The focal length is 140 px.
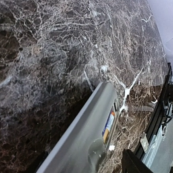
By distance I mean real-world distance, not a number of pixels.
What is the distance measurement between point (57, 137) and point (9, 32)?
0.335ft

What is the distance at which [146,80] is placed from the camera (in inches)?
11.62

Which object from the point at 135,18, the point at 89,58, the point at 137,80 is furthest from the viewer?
the point at 135,18

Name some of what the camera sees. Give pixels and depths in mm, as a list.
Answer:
- remote (79, 144): 79 mm

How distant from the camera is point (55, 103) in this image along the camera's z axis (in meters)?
0.123

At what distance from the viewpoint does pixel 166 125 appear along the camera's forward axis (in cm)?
42.0

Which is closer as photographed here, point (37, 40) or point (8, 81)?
point (8, 81)

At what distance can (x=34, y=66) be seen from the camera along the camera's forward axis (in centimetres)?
11.1

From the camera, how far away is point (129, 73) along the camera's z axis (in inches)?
9.13

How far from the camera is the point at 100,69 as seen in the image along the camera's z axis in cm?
17.5

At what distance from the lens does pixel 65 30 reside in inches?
5.44

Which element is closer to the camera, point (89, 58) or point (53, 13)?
point (53, 13)

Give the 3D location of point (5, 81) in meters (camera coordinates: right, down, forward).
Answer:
(-0.061, -0.003, 0.092)

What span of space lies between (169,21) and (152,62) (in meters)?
0.320

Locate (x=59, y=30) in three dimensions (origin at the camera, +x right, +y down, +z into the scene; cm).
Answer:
(-2.8, -5.8, 13.2)

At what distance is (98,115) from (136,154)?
19.7 centimetres

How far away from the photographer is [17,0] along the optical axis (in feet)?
0.322

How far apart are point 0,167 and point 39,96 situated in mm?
69
